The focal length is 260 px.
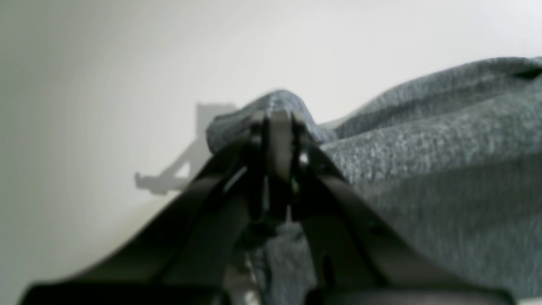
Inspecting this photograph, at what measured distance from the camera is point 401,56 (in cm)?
24.1

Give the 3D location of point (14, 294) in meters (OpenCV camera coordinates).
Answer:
(-0.283, 0.157, 0.286)

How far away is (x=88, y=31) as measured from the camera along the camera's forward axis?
295mm

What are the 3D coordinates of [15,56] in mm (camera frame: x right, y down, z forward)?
(-307, -115, 309)

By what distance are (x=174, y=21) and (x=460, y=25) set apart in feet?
0.943

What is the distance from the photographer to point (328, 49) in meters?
0.252

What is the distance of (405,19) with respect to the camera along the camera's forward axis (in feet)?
0.796

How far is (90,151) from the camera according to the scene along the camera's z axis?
0.285 meters

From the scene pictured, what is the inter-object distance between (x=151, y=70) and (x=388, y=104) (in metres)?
0.244

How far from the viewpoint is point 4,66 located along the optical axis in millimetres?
311

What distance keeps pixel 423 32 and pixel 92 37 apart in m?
0.353

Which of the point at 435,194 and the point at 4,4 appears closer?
the point at 435,194

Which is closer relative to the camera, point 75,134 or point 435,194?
point 435,194

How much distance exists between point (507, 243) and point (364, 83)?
6.97 inches

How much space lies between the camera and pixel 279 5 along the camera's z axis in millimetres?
262

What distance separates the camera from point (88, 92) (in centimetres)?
29.0

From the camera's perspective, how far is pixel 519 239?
0.201 m

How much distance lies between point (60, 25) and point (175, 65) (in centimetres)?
15.8

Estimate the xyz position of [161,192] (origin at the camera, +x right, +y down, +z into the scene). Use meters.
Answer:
(-0.112, 0.041, 0.269)

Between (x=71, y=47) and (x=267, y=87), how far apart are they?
237mm
